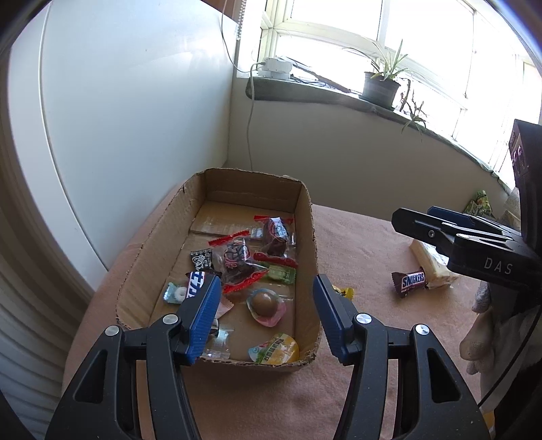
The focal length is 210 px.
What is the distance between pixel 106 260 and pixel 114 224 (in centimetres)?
5.1

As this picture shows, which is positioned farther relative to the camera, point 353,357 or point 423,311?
point 423,311

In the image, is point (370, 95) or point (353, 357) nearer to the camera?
point (353, 357)

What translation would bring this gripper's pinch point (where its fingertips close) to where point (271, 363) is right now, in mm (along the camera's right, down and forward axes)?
(3, 82, 18)

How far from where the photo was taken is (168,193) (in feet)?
1.235

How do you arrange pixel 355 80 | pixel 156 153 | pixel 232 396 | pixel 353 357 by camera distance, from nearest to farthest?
1. pixel 353 357
2. pixel 232 396
3. pixel 156 153
4. pixel 355 80

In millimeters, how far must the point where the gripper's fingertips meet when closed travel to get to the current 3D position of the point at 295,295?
117

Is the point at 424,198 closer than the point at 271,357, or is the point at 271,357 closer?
the point at 271,357

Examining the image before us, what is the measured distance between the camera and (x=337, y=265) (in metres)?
0.279

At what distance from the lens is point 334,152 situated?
0.674 meters

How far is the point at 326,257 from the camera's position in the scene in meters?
0.289

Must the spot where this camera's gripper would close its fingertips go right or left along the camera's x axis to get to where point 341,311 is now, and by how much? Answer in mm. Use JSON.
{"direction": "right", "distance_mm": 33}

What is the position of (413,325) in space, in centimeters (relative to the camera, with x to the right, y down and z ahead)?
(20.0, 13.9, 21.0)

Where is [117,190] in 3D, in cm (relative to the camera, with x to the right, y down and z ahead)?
(-20.2, -4.7, 22.5)

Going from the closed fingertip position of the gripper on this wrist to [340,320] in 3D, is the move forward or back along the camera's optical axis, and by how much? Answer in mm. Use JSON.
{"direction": "back", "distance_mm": 54}

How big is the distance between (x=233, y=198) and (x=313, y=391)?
0.299 metres

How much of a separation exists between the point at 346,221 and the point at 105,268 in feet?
1.287

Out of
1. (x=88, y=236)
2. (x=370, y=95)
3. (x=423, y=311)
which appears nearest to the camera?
(x=88, y=236)

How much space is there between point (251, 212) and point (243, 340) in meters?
0.203

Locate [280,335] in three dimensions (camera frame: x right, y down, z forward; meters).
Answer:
(0.012, 0.106, 0.181)

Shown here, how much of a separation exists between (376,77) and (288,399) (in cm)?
83.7

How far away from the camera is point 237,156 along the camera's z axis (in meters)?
0.735

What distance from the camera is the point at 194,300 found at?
91 mm

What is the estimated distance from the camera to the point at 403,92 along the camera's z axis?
0.527 meters

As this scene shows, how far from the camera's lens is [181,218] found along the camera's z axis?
0.870ft

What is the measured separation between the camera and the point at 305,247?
0.819ft

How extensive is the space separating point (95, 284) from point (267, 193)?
0.949ft
